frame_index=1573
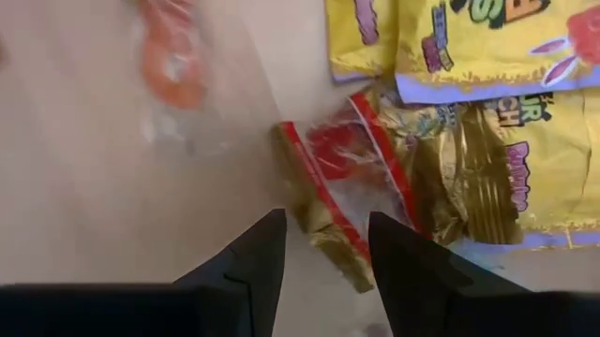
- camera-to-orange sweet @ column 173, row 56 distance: 11.5 cm
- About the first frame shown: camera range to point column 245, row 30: 11.3 cm
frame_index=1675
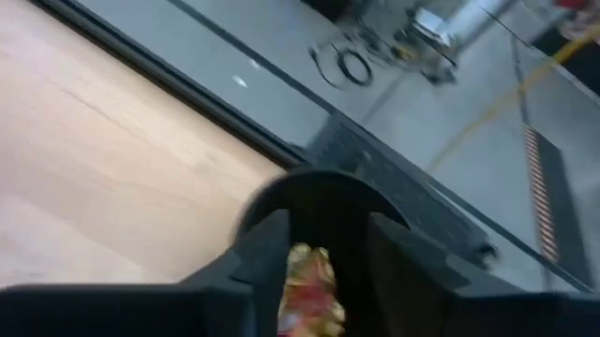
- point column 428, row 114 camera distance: 225.8 cm
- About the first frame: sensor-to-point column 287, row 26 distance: 11.1 cm
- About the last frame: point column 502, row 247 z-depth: 190.9 cm
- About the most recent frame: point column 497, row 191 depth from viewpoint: 220.5 cm
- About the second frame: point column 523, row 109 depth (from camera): 318.4 cm
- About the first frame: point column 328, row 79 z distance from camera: 11.3 cm
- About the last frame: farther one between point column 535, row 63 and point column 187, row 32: point column 535, row 63
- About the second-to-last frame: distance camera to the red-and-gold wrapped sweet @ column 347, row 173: 10.8 cm
